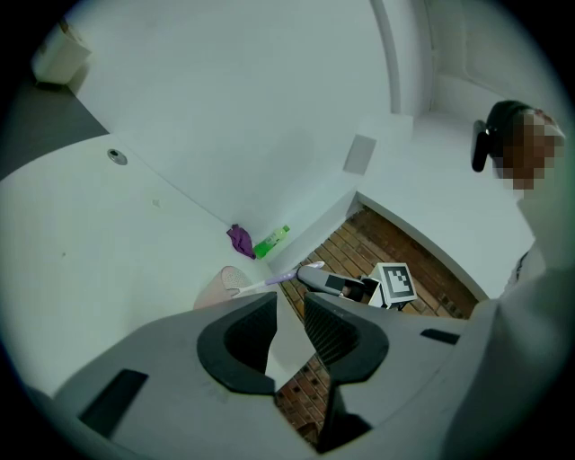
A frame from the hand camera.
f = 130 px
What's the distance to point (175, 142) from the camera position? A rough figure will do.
That's 29 cm.

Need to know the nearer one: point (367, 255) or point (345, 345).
Going with point (345, 345).

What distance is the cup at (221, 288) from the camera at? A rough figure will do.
About 17 cm.

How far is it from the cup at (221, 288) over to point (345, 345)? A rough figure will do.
Looks like 16 cm.

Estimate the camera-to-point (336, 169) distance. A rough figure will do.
The camera is 72 cm from point (336, 169).

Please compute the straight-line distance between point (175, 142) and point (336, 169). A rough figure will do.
That's roughly 75 cm.

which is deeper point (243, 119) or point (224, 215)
Point (224, 215) is deeper.

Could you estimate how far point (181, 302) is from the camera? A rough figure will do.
It's about 17 cm away.

